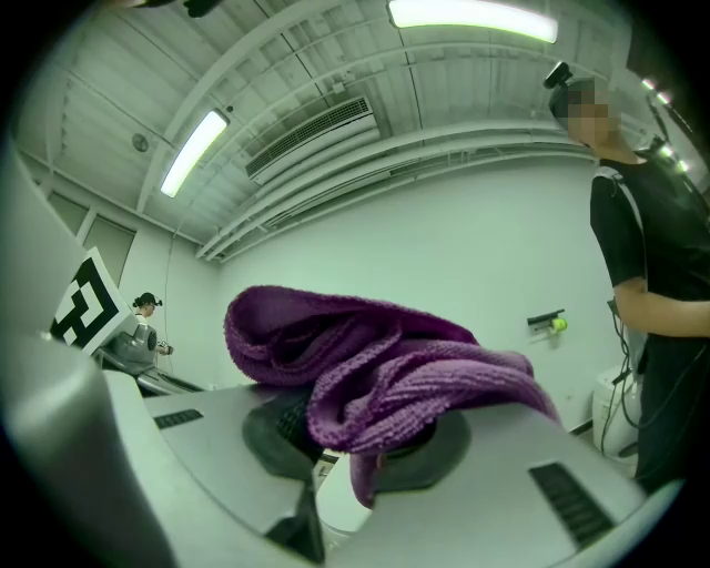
(1) Could you tell me how far apart the spot at pixel 255,220 and the spot at pixel 403,229 really are?
Solution: Best guess: 1.63m.
(2) Could you tell me how far apart the spot at pixel 458,202 and the spot at pixel 480,315 really are?
Solution: Best guess: 0.95m.
(3) Could you tell me how far apart the spot at pixel 397,226 and the spot at pixel 345,291 really are?
Solution: Best guess: 0.73m.
